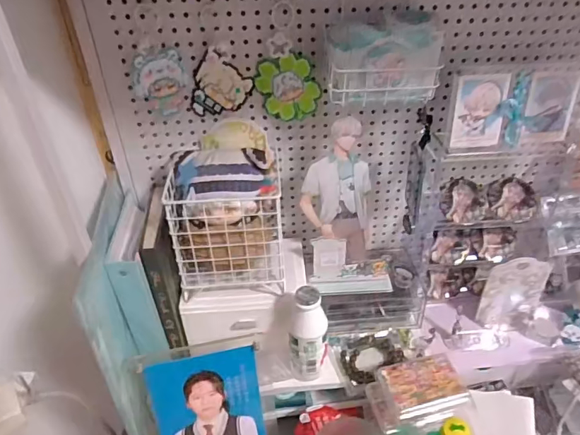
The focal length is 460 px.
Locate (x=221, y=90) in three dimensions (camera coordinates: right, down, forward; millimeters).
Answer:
(-82, -155, 566)

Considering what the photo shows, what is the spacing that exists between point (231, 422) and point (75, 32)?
0.501 meters

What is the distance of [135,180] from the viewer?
0.643 meters

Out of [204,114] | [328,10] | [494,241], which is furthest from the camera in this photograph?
[494,241]

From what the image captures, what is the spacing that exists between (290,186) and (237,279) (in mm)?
155

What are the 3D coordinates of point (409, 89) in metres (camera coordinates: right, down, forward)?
(0.135, -0.144, 0.510)

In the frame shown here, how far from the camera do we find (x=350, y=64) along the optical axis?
490mm

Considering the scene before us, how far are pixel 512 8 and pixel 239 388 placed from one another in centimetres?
56.9

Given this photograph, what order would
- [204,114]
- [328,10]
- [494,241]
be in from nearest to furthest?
[328,10]
[204,114]
[494,241]

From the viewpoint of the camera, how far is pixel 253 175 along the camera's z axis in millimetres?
557

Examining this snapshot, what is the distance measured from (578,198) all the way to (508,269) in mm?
172

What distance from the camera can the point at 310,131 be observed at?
622mm

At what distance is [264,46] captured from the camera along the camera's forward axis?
0.550m

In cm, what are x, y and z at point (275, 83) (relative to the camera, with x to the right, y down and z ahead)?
(-1.7, -16.5, 57.1)

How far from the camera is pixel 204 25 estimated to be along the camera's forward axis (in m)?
0.536

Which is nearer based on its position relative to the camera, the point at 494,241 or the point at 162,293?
the point at 162,293

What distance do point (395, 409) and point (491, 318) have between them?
0.251 metres

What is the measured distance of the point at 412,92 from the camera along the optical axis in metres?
0.514

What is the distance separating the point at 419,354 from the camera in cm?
65.2

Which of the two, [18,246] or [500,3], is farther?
[18,246]

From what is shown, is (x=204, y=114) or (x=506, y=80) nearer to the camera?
(x=506, y=80)

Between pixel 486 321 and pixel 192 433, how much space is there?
456 millimetres

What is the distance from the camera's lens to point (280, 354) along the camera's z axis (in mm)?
626
